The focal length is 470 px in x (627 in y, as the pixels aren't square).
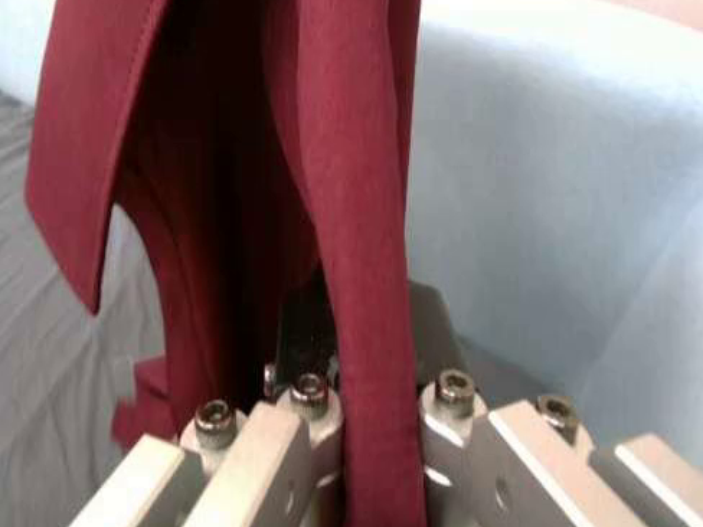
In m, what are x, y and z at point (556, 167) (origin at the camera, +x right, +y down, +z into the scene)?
(0.235, -0.082, 0.568)

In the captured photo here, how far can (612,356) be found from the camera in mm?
605

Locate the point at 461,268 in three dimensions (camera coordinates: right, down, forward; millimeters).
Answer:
(157, 6, 695)

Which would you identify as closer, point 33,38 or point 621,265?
point 621,265

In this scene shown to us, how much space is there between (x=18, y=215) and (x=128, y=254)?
0.761 feet

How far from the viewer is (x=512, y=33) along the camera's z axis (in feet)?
1.835

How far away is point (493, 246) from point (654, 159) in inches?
7.65

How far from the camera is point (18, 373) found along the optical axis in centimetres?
63.0

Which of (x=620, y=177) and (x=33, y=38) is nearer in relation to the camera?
(x=620, y=177)

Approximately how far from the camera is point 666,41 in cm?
54.5

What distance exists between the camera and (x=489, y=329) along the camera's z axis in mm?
722

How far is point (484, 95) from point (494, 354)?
307 mm

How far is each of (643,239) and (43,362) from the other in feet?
2.579

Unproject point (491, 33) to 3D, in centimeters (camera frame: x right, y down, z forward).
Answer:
(16.0, -19.8, 56.4)

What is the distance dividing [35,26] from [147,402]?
635mm

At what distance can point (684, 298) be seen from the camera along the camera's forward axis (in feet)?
1.625

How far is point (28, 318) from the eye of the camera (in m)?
0.674

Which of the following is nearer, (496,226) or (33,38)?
(496,226)

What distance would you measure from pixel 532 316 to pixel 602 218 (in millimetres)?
146

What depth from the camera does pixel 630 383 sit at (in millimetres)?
558

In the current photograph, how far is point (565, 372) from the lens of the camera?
0.681 meters
